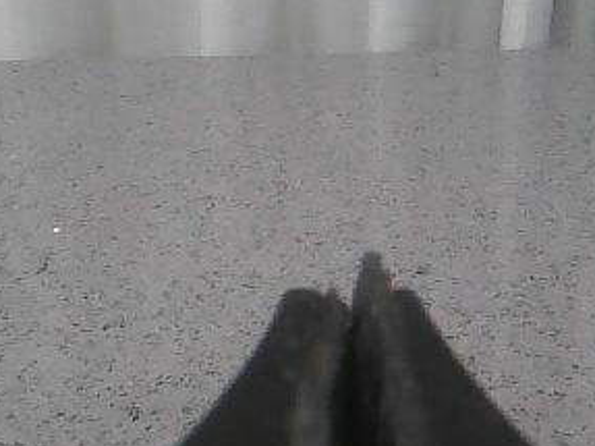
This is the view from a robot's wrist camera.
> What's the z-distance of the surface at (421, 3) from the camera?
78.6cm
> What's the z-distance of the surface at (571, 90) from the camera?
71.0cm
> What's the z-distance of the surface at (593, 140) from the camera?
62.6cm
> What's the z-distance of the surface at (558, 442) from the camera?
37.9cm
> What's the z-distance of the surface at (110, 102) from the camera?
69.5cm
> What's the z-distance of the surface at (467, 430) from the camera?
8.8cm
